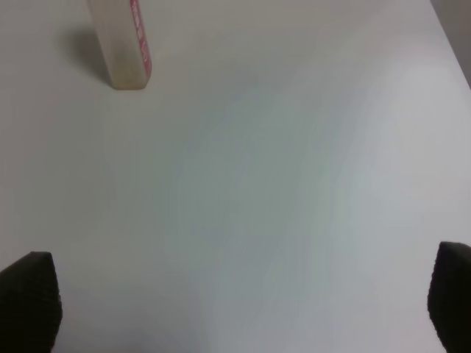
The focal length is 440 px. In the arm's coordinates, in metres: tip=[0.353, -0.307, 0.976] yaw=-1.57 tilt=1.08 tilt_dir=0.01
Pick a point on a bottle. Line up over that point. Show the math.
Bottle: at (121, 44)
Spot straight below the gripper: below the image
Offset right in the image ≈ -0.117 m
Offset up in the image ≈ 0.338 m
Image right, in the arm's axes = (cos(yaw), sin(yaw)) = (cos(-1.57), sin(-1.57)) = (0.001, -1.000)
Image up, in the arm's axes = (-sin(yaw), cos(yaw)) = (1.000, 0.001)
Move = offset right × image right + offset up × image up = -0.117 × (0.001, -1.000) + 0.338 × (1.000, 0.001) = (0.338, 0.117) m
New position = tip + move = (0.353, -0.307) + (0.338, 0.117) = (0.691, -0.190) m
Length of the move = √(0.338² + 0.117²) = 0.358 m
Lined up before moving (within 0.02 m)? 0.358 ≥ 0.02, so no
